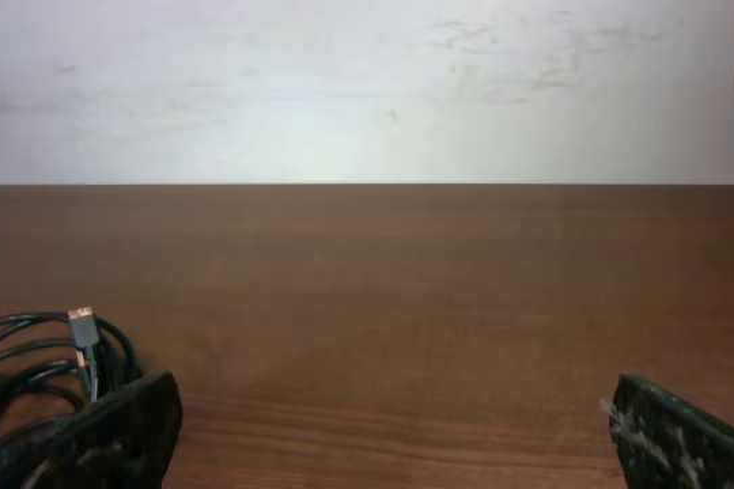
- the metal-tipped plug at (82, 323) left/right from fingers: Left 20.6 cm.
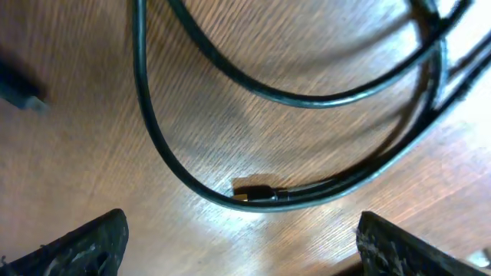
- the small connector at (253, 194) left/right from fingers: Right 0.7 cm.
